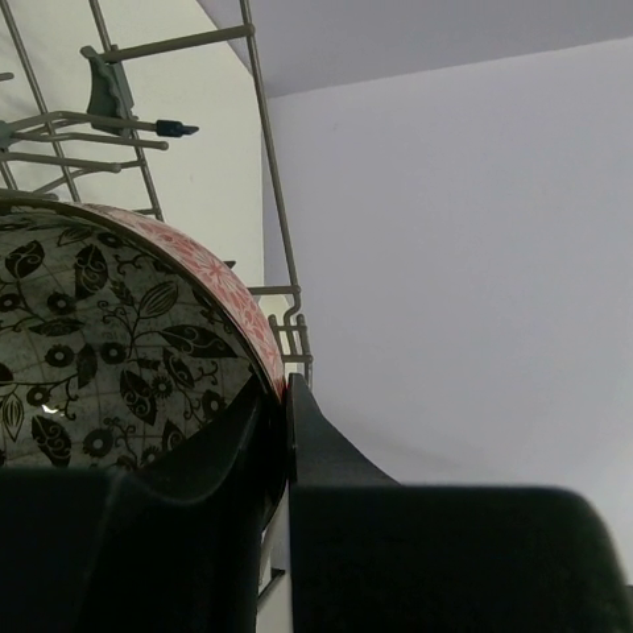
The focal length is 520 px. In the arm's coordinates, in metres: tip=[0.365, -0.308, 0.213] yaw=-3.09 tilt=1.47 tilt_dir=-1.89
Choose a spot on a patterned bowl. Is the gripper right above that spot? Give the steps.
Patterned bowl: at (70, 335)
Going straight down, the gripper lands at: (4, 391)
Error right in the picture ≈ 0.006 m
Error up in the picture ≈ 0.020 m
Picture right, in the arm's axes = (cos(yaw), sin(yaw)) = (cos(-3.09), sin(-3.09)) = (-0.999, -0.052)
Picture up, in the arm's axes = (-sin(yaw), cos(yaw)) = (0.052, -0.999)
Move = error right * picture right + error up * picture up = 0.006 * (-0.999, -0.052) + 0.020 * (0.052, -0.999) = (-0.005, -0.020) m
Target = tip + move = (0.365, -0.308) + (-0.005, -0.020) = (0.360, -0.328) m
Length of the move = sqrt((-0.005)^2 + (-0.020)^2) = 0.021 m
Lined up (within 0.02 m)? 0.021 >= 0.02, so no
